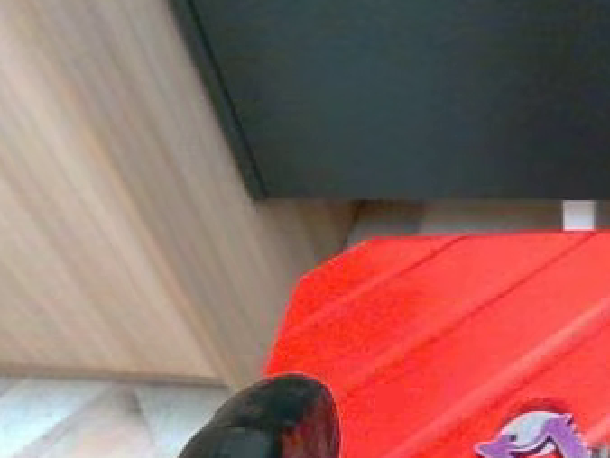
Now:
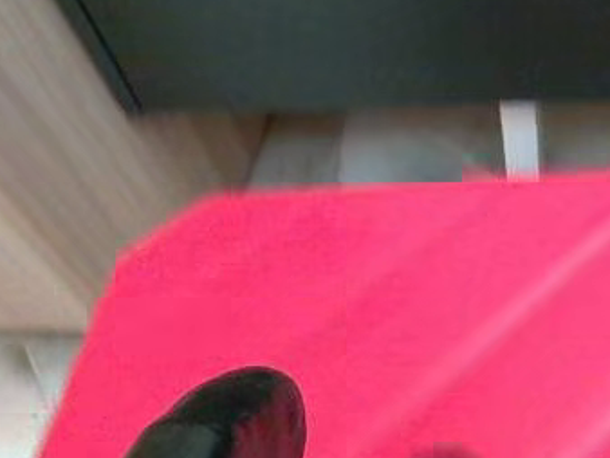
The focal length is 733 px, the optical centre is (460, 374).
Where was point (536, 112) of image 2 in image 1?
[594, 208]
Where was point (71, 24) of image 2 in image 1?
[223, 126]
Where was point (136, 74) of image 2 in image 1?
[267, 166]
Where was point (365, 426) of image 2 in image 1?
[488, 378]
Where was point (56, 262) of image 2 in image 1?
[189, 312]
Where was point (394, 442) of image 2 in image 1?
[509, 389]
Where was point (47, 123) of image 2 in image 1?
[198, 200]
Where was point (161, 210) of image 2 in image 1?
[270, 279]
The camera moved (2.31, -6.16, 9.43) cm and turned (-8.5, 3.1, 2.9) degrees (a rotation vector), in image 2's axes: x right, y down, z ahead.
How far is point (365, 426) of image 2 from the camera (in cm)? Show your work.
Match in image 1: (488, 378)
Lens distortion: small
Without the rotation = (488, 378) rotated by (8.5, -3.1, -2.9) degrees = (446, 268)
Shift in y = 268 - 426 = -158 px
Pixels from centre = 268 - 374 = -106 px
Depth = (focal length * move down - pixels from centre * move ahead) / shift = (733 * (-6.16) - (-106) * 9.43) / (-158) = (-4515.28 - (-999.58)) / (-158) = -3515.7 / (-158) = 22.3 cm
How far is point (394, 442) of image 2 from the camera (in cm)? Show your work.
Match in image 1: (509, 389)
Lens distortion: small
Without the rotation = (509, 389) rotated by (8.5, -3.1, -2.9) degrees = (467, 278)
Shift in y = 278 - 442 = -164 px
Pixels from centre = 278 - 374 = -96 px
Depth = (focal length * move down - pixels from centre * move ahead) / shift = (733 * (-6.16) - (-96) * 9.43) / (-164) = (-4515.28 - (-905.28)) / (-164) = -3610 / (-164) = 22.0 cm
